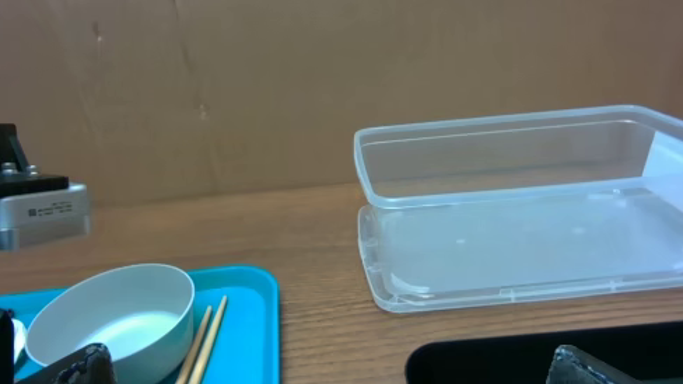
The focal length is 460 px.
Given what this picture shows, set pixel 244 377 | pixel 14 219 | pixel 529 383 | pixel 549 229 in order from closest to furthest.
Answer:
pixel 14 219 → pixel 529 383 → pixel 244 377 → pixel 549 229

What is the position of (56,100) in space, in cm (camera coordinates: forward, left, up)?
(57.8, 37.0, 11.9)

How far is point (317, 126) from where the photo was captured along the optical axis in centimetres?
61.5

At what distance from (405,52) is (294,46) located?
13.9 cm

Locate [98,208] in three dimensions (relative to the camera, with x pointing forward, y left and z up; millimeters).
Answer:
(642, 350, -23)

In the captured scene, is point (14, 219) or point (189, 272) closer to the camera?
point (14, 219)

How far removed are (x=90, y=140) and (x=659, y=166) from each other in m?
0.682

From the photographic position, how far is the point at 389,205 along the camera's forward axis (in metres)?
0.355

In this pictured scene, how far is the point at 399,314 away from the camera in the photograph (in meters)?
0.387

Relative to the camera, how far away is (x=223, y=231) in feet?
1.800

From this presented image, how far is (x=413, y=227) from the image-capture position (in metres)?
0.369

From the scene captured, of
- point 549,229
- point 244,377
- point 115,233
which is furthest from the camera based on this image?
point 115,233

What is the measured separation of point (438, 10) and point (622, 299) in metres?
0.377

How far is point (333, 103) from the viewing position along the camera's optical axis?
0.602m

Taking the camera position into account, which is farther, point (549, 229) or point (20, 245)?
point (549, 229)

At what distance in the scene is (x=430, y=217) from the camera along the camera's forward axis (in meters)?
0.365

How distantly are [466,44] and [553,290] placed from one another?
0.331m

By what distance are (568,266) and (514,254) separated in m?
0.055

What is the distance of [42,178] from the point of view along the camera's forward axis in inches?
8.40

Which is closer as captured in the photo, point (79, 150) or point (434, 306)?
point (434, 306)

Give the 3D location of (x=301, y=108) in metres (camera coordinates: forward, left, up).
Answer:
(0.603, 0.053, 0.110)

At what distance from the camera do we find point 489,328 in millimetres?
363

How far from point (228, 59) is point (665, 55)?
564 millimetres
